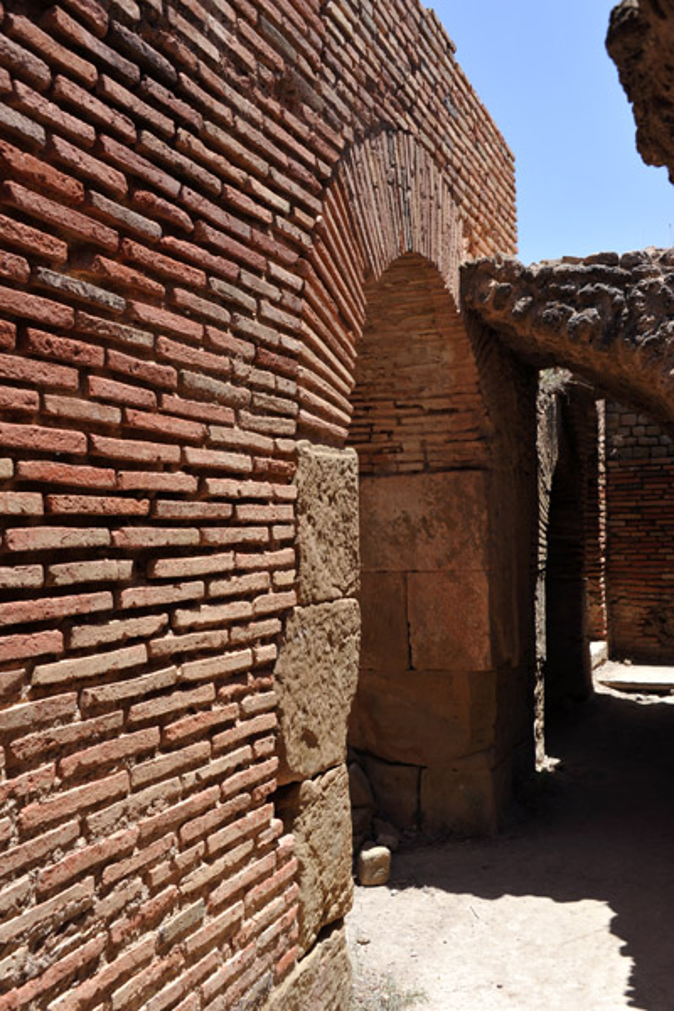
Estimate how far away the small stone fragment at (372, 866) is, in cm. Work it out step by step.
Endpoints: (374, 845), (374, 887)
True size ~ 25.7 cm
Apparent size = 887 - 845 = 42 px
Focal length ~ 860 px
Depth = focal length * true size / apparent size = 860 * 25.7 / 42 = 526.2 cm
